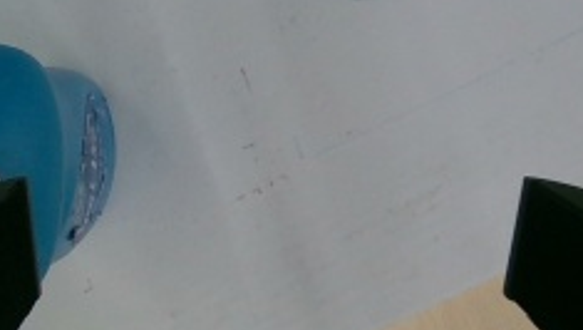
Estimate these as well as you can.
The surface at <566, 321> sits 9 cm from the camera.
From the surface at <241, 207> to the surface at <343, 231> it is 7 cm.
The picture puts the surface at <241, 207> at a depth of 33 cm.
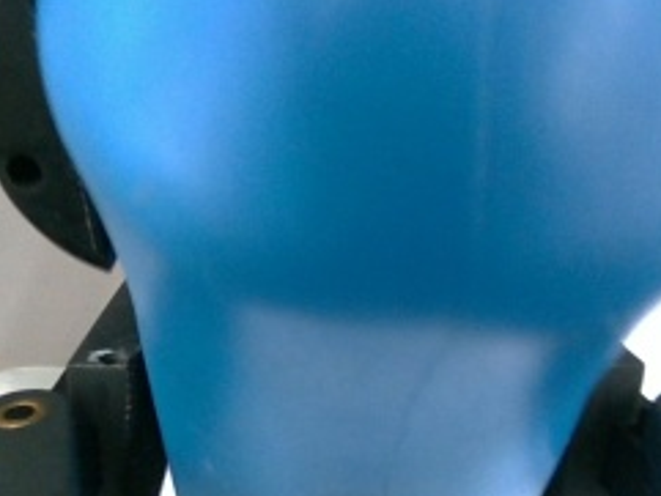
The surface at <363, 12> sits 4 cm from the camera.
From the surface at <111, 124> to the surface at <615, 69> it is 3 cm.
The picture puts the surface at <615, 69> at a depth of 4 cm.
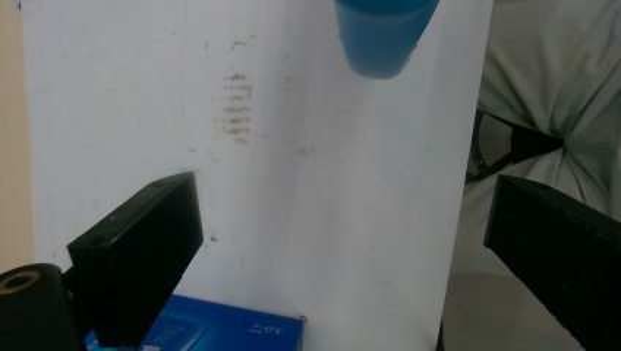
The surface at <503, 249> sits 9 cm from the camera.
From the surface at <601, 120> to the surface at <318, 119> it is 36 cm.
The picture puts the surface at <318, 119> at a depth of 32 cm.
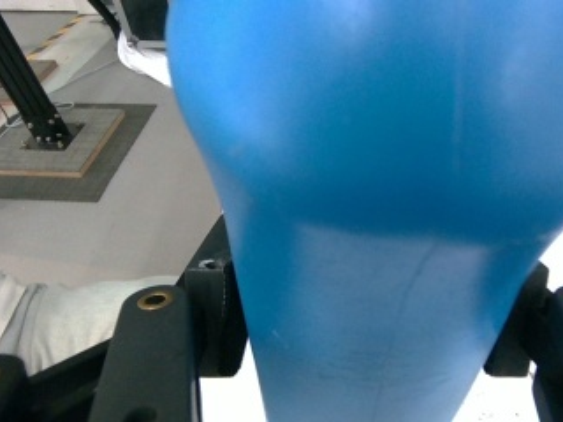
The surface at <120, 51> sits 207 cm from the camera.
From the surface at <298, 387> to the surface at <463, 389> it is 4 cm.
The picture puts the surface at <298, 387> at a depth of 8 cm.
